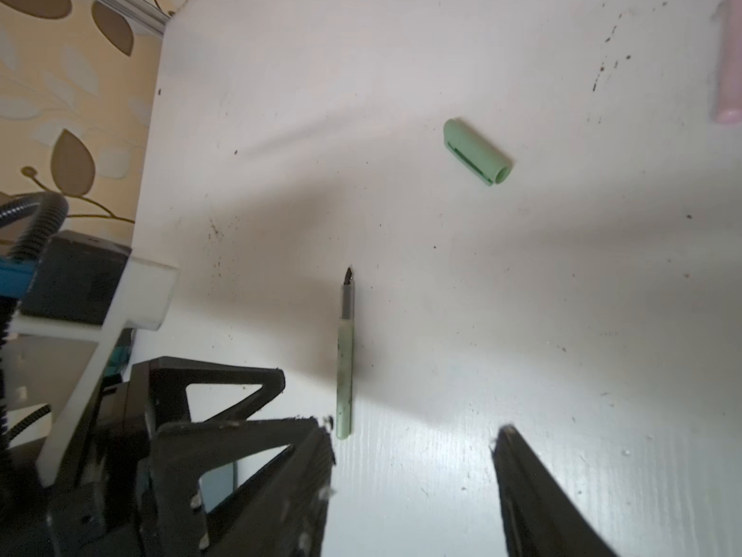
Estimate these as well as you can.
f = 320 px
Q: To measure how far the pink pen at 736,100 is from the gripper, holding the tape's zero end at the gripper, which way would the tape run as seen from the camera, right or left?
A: right
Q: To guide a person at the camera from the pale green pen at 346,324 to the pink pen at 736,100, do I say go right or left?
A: right
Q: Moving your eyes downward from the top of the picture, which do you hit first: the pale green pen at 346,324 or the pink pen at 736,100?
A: the pink pen
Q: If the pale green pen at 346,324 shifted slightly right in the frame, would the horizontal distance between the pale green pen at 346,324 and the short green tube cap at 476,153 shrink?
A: yes
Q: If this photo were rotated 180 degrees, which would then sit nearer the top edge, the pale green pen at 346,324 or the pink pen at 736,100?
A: the pale green pen
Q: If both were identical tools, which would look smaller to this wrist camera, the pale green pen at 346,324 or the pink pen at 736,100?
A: the pale green pen
